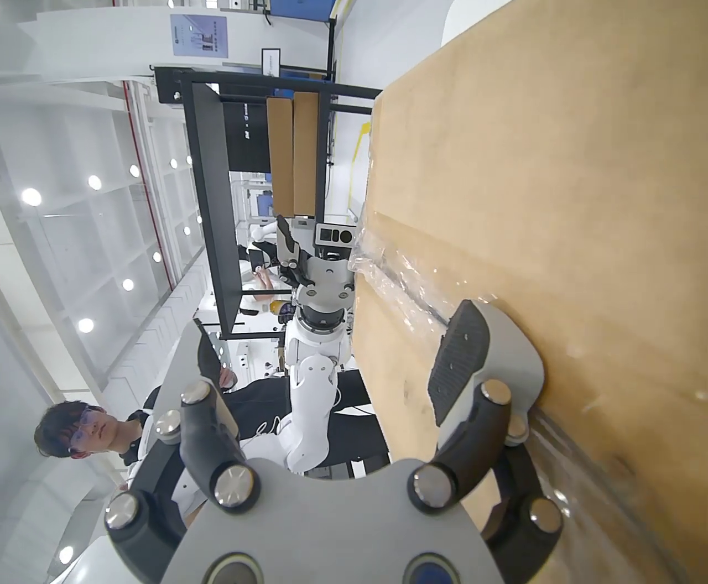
1. When you look at this photo, can you tell me which of the two, the spot at pixel (197, 64) or the spot at pixel (305, 344), is positioned farther away from the camera that took it?
Farther: the spot at pixel (197, 64)
2. Please tell me whether the spot at pixel (312, 377) or the spot at pixel (623, 227) is farther from the camera.
The spot at pixel (312, 377) lies farther out.
3. What's the depth of the spot at pixel (459, 457) in this frame? Give it in metres.
I'd estimate 0.063 m.
4. Can you tell if the spot at pixel (61, 444) is more than 0.4 m away from the camera? True or false?
true
